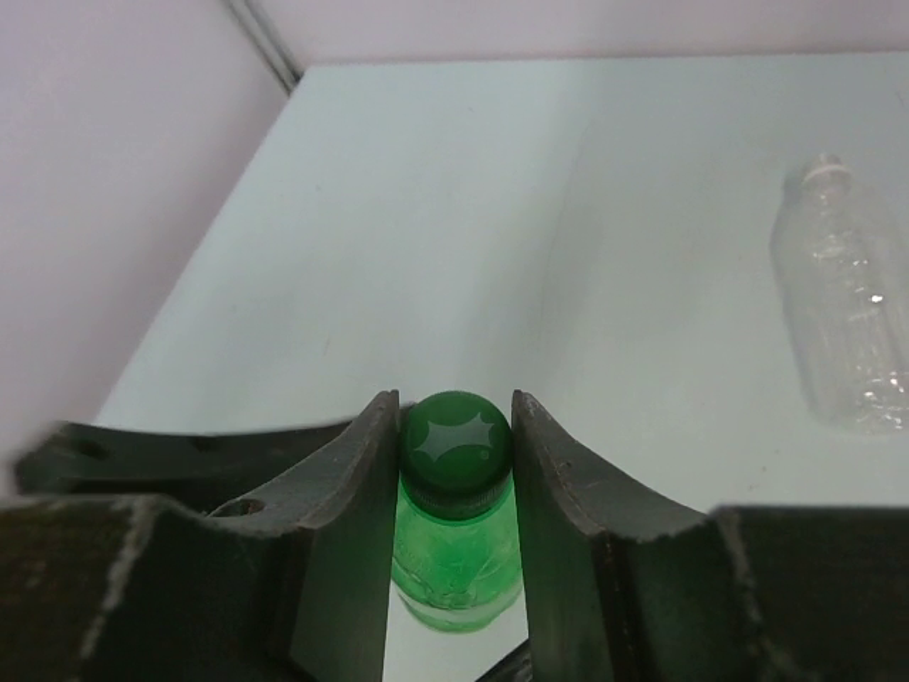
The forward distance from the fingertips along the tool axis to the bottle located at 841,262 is 229 millimetres.
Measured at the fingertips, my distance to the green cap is 20 millimetres.
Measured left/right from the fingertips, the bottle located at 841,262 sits 289 millimetres right.
